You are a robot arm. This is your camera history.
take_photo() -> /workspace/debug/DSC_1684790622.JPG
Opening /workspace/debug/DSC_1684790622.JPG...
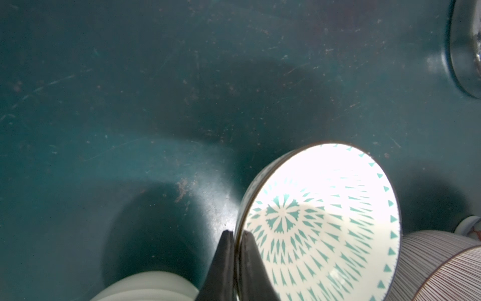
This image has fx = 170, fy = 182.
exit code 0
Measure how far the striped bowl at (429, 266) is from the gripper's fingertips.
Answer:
169 mm
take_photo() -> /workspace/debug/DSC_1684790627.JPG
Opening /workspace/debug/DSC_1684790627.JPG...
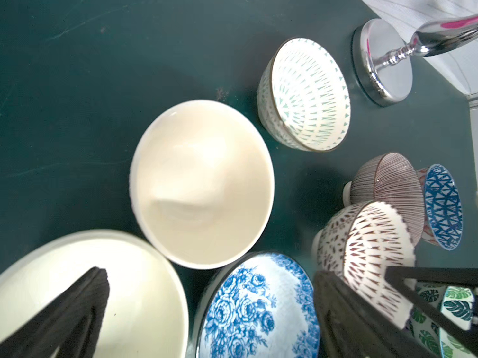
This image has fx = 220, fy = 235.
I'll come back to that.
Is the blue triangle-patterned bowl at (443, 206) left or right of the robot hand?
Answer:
right
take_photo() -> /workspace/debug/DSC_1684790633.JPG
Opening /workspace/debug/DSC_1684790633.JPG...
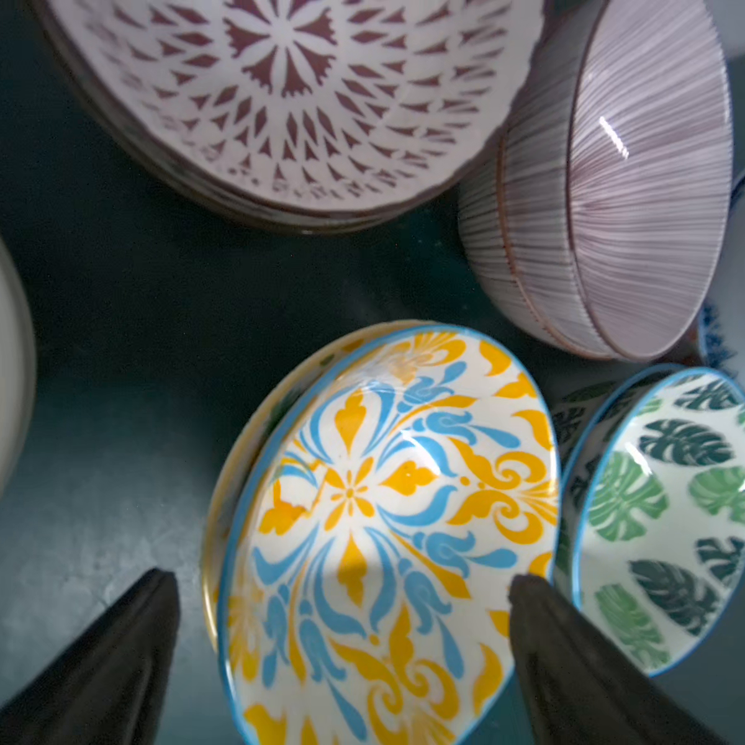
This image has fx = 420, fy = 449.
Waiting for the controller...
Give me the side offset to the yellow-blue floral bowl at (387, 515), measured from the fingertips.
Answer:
right 17 mm
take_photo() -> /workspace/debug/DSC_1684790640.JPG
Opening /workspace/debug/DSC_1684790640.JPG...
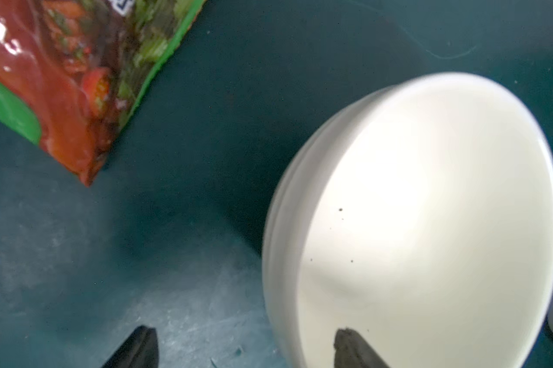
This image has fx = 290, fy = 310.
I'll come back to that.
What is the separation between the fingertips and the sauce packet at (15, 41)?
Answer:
106 mm
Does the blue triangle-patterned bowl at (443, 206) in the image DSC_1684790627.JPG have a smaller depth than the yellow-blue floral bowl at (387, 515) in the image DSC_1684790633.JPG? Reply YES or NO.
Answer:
NO
